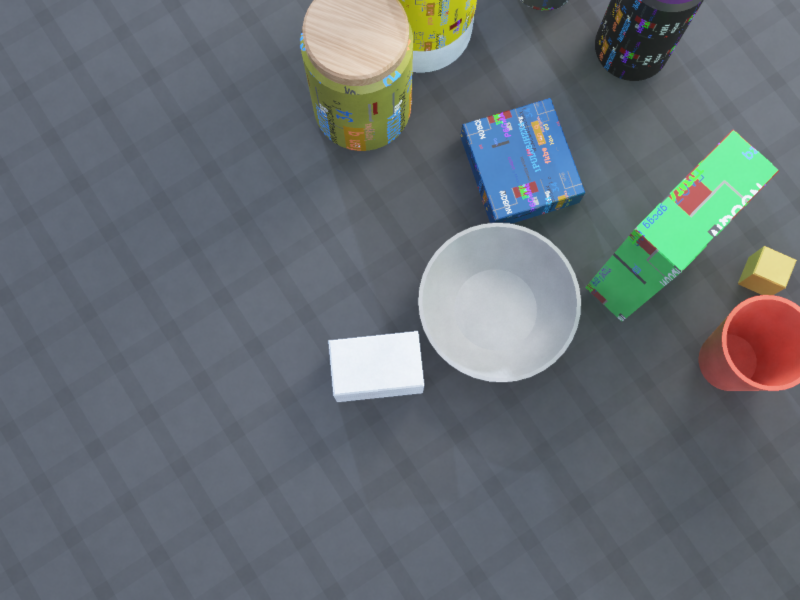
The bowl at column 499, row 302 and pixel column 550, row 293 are four centimetres apart.
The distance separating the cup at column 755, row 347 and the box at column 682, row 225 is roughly twenty centimetres.
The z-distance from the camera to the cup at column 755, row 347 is seventy-nine centimetres.
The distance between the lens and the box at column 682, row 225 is sixty-four centimetres.
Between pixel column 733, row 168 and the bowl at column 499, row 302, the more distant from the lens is the bowl at column 499, row 302.
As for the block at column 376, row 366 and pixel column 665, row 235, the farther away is the block at column 376, row 366.
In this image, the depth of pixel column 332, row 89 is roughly seventy-two centimetres.
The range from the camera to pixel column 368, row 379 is seventy-five centimetres.
